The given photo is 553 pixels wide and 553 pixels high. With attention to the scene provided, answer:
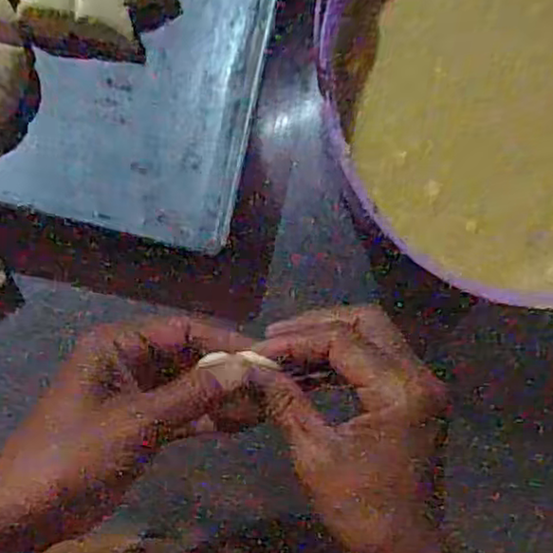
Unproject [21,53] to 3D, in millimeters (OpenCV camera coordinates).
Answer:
(-181, -152, 484)

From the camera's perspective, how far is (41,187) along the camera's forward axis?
48.0cm

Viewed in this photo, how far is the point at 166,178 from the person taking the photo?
511 millimetres

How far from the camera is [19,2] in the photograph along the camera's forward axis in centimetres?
48.3

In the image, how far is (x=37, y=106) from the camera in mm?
491

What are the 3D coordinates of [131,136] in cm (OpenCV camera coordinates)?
(-11.0, -10.0, 51.0)

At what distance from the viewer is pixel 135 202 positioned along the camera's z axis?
0.501 m

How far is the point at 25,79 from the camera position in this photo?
0.486m

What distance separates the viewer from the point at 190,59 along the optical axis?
0.524 meters

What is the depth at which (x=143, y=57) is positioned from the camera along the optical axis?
0.515 meters

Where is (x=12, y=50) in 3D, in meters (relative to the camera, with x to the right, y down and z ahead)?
(-0.186, -0.153, 0.481)

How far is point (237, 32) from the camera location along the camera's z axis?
531 millimetres
